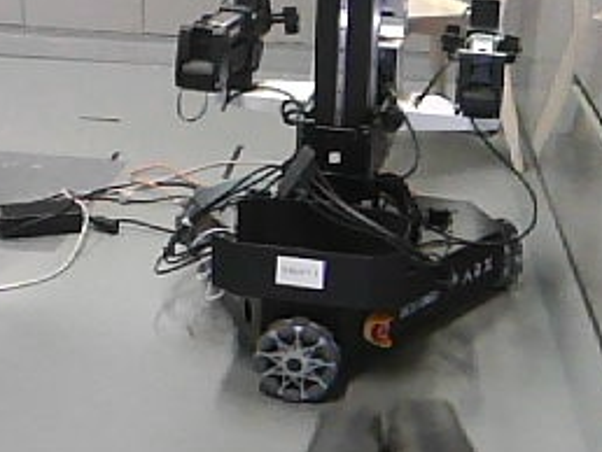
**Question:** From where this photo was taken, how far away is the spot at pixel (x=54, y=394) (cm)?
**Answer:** 197

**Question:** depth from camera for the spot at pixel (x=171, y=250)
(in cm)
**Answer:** 241

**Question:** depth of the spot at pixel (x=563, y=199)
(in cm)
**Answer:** 257

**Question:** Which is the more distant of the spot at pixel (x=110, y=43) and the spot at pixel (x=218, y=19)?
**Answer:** spot at pixel (x=110, y=43)

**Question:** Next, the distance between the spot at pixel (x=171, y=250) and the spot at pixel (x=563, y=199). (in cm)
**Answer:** 88

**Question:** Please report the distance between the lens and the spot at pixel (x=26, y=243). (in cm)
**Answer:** 255

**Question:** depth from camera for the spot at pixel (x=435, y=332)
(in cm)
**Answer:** 222

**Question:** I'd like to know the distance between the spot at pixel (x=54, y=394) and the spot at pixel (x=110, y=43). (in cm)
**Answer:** 235

